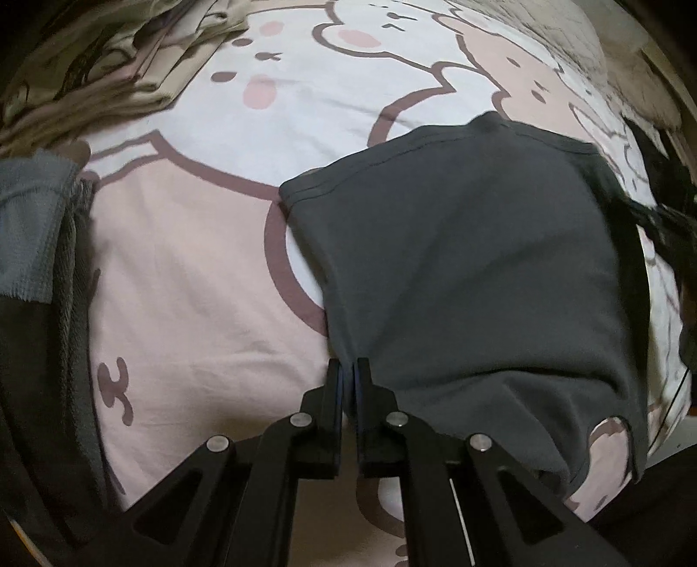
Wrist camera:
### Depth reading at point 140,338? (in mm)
110

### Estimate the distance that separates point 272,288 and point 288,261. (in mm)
16

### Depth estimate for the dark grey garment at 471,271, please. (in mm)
139

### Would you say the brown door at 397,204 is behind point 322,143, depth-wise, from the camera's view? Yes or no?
brown door not visible

